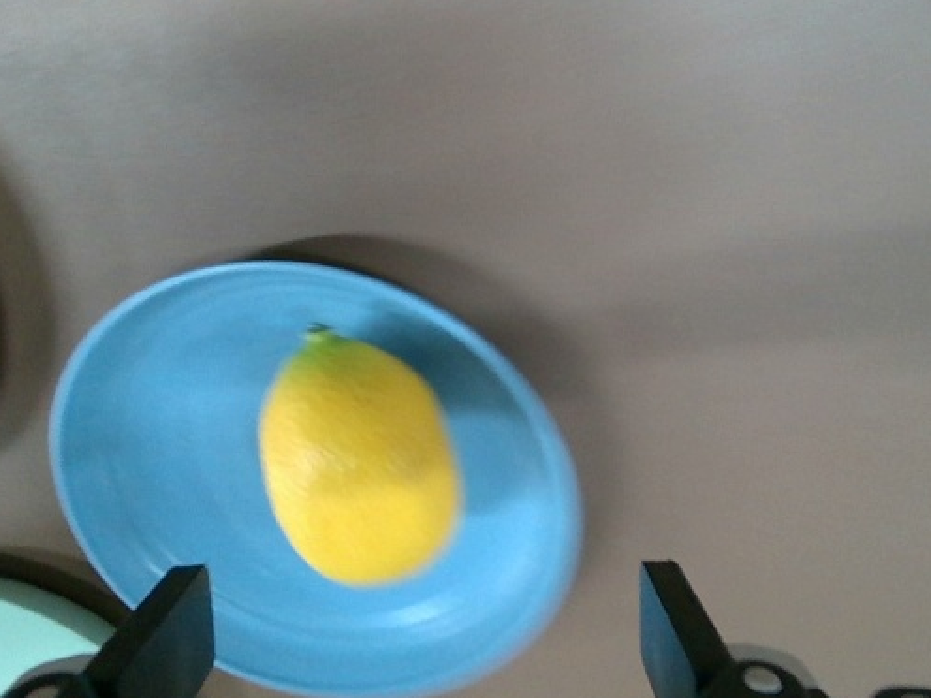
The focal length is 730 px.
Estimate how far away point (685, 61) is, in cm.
22.9
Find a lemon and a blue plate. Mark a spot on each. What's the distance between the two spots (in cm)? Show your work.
Lemon: at (362, 473), depth ≈ 22.3 cm
Blue plate: at (164, 384), depth ≈ 28.8 cm
Difference across the image ≈ 9.1 cm
Depth difference = 28.8 - 22.3 = 6.5 cm
Total distance = sqrt(difference across the image^2 + depth difference^2) = sqrt(9.1^2 + 6.5^2) = 11.2 cm
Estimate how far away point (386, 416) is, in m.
0.23
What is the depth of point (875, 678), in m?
0.32
